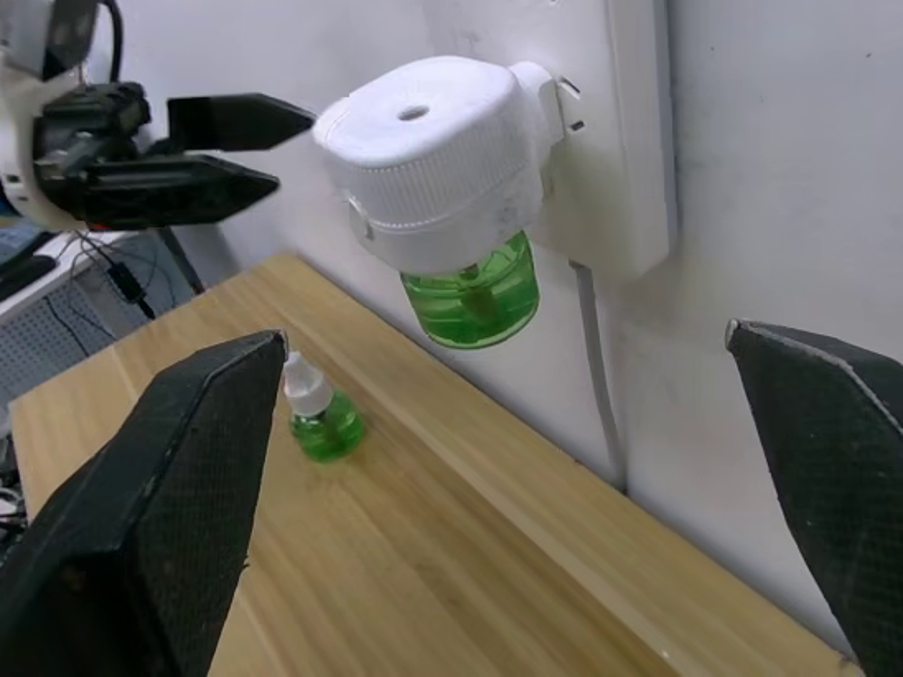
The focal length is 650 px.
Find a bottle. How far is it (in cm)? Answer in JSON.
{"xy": [325, 420], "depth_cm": 40.9}
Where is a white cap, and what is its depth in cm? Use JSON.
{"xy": [307, 387], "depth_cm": 39.9}
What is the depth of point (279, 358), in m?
0.10
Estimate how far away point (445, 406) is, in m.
0.43
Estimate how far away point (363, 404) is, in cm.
45.1
